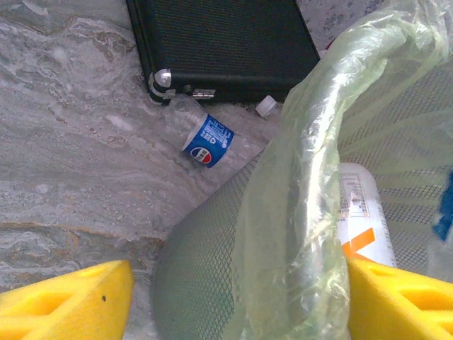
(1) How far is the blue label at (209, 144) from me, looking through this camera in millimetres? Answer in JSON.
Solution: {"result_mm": 333}
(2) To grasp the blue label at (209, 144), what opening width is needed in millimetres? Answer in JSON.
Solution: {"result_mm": 41}
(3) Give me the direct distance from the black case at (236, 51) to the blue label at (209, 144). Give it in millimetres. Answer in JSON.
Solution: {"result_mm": 153}
